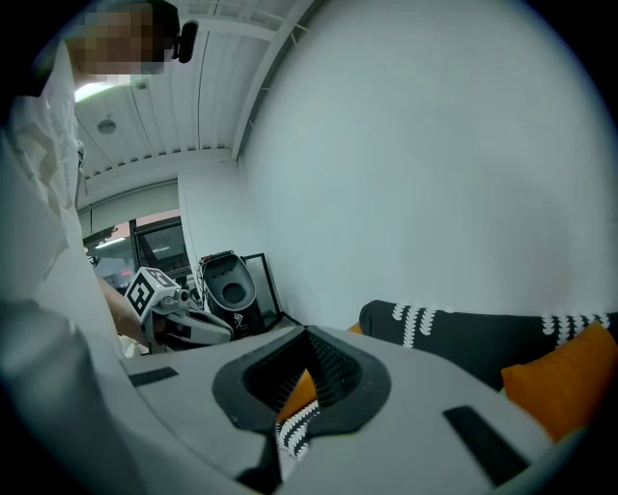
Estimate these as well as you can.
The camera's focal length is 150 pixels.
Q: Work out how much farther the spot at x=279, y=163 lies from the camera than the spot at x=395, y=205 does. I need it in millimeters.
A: 620mm
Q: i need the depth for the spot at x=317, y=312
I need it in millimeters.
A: 1173mm
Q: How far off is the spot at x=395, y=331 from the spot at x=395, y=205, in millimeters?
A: 538mm
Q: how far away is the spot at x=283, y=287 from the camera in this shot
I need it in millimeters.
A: 1584mm
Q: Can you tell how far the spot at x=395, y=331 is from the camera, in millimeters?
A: 528mm
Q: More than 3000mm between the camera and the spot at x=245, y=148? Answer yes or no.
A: No
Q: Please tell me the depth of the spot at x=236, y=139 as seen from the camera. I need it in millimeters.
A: 1540mm
